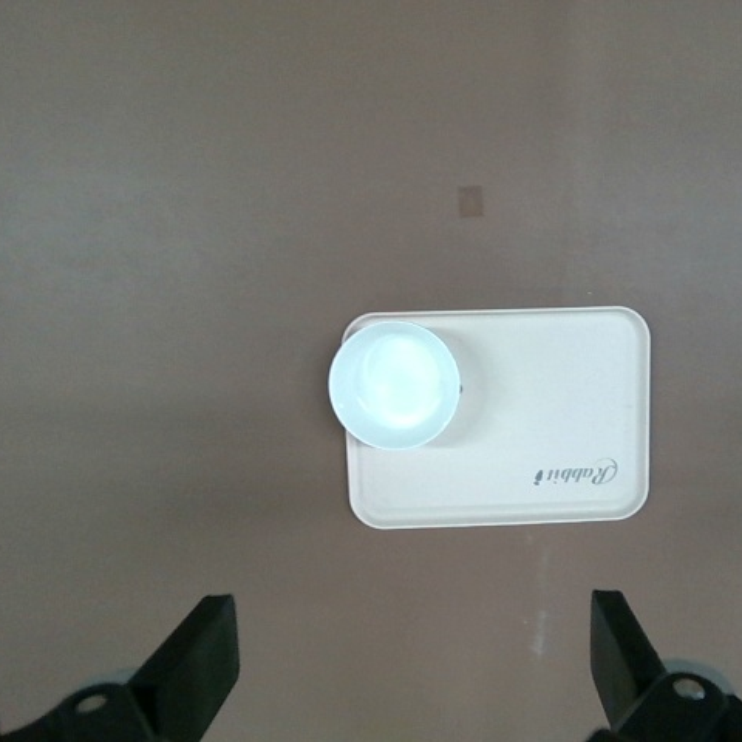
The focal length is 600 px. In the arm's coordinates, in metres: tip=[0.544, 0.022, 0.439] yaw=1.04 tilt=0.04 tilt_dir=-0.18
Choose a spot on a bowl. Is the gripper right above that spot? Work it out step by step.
Bowl: pixel (393, 371)
Where the gripper would land: (437, 386)
Offset right in the picture ≈ -0.042 m
Offset up in the picture ≈ 0.015 m
Picture right, in the arm's axes = (cos(yaw), sin(yaw)) = (cos(1.04), sin(1.04)) = (0.506, 0.862)
Picture up, in the arm's axes = (-sin(yaw), cos(yaw)) = (-0.862, 0.506)
Move = offset right * picture right + offset up * picture up = -0.042 * (0.506, 0.862) + 0.015 * (-0.862, 0.506) = (-0.034, -0.029) m
New position = tip + move = (0.544, 0.022) + (-0.034, -0.029) = (0.510, -0.007) m
Length of the move = sqrt((-0.034)^2 + (-0.029)^2) = 0.045 m
Lined up (within 0.02 m)? 0.045 >= 0.02, so no
